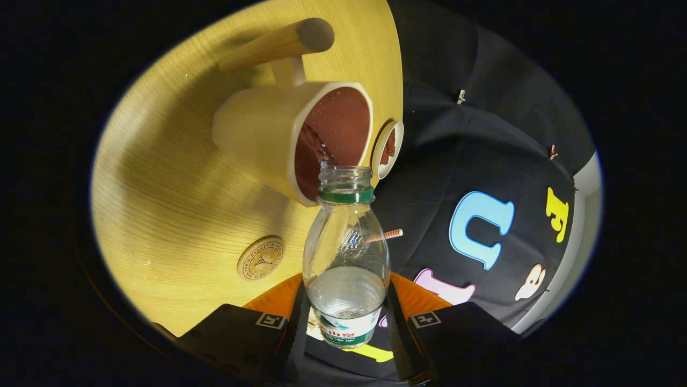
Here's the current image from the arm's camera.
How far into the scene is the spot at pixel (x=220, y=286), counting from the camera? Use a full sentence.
The spot at pixel (x=220, y=286) lies at roughly 0.150 meters from the camera.

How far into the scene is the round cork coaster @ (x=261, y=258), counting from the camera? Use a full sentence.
The round cork coaster @ (x=261, y=258) lies at roughly 0.210 meters from the camera.

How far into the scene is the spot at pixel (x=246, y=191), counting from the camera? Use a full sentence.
The spot at pixel (x=246, y=191) lies at roughly 0.155 meters from the camera.

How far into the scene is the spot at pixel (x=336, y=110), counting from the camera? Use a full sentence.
The spot at pixel (x=336, y=110) lies at roughly 0.097 meters from the camera.

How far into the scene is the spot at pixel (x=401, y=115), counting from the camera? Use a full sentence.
The spot at pixel (x=401, y=115) lies at roughly 0.548 meters from the camera.

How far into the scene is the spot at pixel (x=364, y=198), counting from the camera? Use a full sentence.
The spot at pixel (x=364, y=198) lies at roughly 0.092 meters from the camera.

